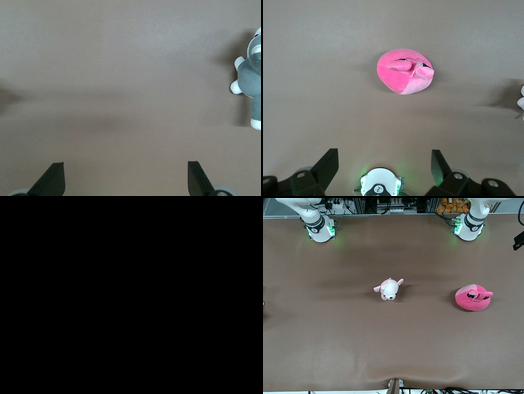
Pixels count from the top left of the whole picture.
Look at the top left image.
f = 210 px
Q: Is the spot at (209, 102) more distant from the camera than 30 cm?
A: yes
Q: Checking: how far is the spot at (60, 145) from my camera right now?
A: around 67.9 cm
Q: What's the depth of the spot at (36, 18) in this frame?
A: around 60.7 cm
Q: For this image, determine the depth of the spot at (234, 105).
A: around 62.9 cm
Q: How far away does the spot at (77, 89) sit from the point where this was shot?
A: around 64.1 cm
